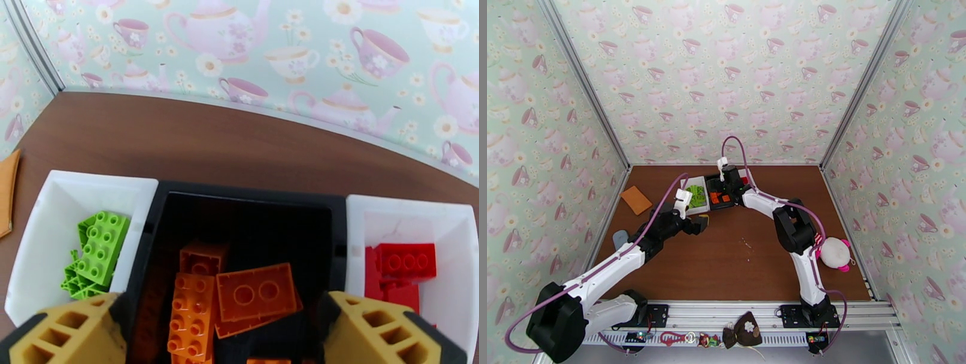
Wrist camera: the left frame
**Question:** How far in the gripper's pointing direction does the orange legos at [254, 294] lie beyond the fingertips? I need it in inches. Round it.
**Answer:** Approx. 2 inches.

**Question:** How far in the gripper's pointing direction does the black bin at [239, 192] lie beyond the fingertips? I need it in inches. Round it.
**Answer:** Approx. 3 inches.

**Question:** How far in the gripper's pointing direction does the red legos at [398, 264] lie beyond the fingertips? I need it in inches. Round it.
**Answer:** Approx. 2 inches.

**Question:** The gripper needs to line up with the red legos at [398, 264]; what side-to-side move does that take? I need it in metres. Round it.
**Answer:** Right: 0.13 metres.

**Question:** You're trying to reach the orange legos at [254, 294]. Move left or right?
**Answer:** Right.

